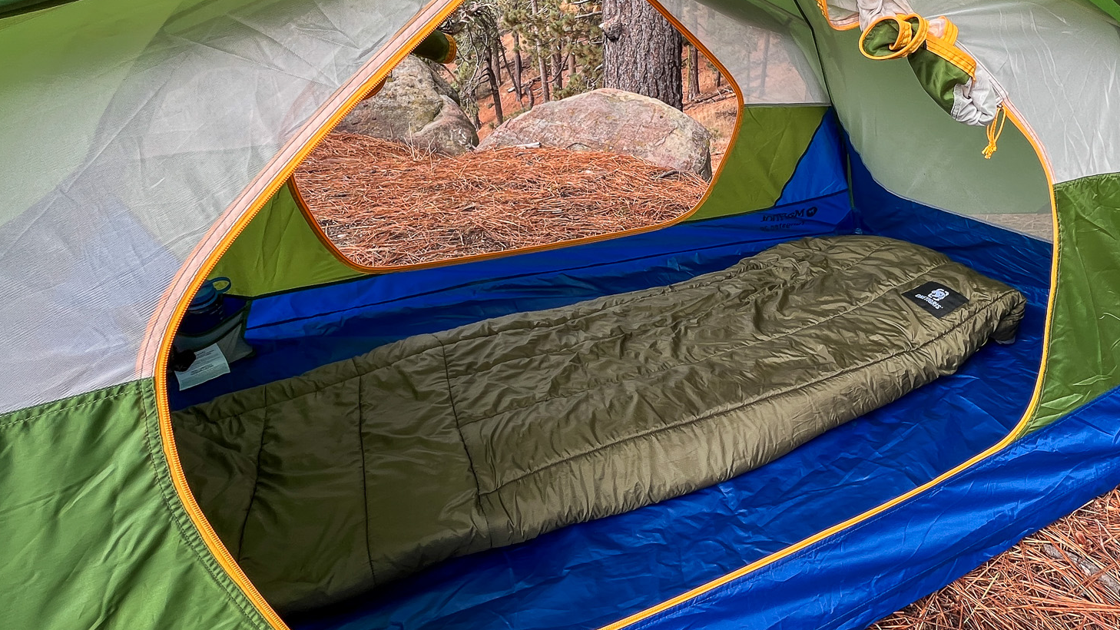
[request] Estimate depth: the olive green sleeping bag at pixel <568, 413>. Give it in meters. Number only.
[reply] 1.287
